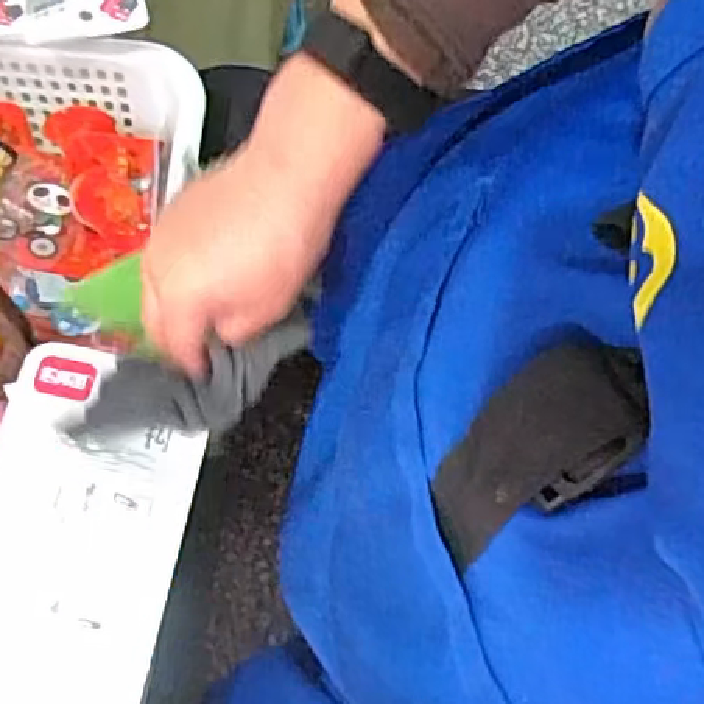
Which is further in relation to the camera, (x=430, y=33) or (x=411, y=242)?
(x=411, y=242)

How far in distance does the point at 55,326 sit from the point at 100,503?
15.4cm

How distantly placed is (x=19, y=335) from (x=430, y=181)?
0.25 metres

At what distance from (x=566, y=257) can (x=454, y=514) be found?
0.10m

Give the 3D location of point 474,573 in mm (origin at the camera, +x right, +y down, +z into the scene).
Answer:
(42, 77, 319)

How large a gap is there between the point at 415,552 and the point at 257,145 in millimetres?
183

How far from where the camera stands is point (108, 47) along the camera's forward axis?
545mm

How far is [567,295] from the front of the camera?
0.28m

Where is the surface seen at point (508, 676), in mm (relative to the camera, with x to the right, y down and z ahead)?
(54, 113, 319)

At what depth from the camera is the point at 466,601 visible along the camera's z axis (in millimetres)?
328

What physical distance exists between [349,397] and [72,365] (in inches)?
5.92

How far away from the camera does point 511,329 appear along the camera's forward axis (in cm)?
30.0

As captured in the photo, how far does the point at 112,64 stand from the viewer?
557 millimetres

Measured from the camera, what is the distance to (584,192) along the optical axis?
28.7 cm

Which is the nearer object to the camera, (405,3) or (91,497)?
(405,3)

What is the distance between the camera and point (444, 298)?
1.178 ft

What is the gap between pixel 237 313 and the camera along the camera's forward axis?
42.0 centimetres

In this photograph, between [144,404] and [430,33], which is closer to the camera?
[430,33]

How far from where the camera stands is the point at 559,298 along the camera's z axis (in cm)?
28.2

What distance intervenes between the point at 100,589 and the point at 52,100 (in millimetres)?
328

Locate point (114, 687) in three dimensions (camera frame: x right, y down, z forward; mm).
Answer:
(-109, 154, 416)
